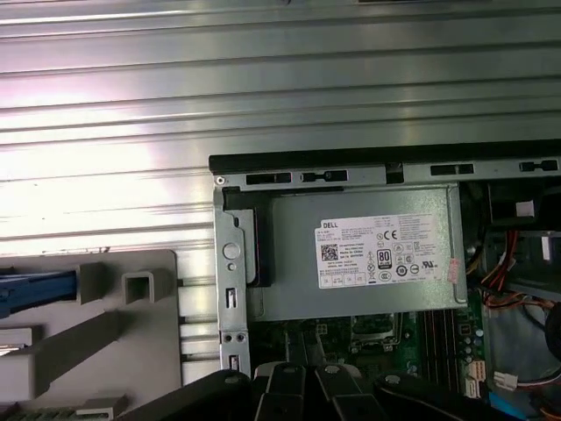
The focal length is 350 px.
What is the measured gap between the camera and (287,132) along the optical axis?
381 millimetres

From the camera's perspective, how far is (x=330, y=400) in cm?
9.4

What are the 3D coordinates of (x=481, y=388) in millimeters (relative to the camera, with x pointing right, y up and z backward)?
(202, -174, -344)

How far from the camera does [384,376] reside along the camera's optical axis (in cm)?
10.8

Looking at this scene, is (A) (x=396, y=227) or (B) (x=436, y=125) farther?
(B) (x=436, y=125)

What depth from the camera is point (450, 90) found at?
1.269 feet

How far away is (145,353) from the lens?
0.36 metres

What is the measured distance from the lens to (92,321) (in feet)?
1.03

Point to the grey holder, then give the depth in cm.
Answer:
(96, 325), 31.7 cm

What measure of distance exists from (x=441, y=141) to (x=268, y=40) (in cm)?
22.3

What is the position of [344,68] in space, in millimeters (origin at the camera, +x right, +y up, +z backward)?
(72, 163, -386)

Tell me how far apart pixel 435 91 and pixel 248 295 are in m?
0.32

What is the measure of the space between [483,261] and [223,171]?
0.29 m

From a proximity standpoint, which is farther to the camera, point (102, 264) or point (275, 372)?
point (102, 264)

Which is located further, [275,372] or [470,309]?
[470,309]

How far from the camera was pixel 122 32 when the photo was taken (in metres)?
0.38

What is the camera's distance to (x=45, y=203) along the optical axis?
0.37m

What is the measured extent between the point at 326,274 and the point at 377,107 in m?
0.24
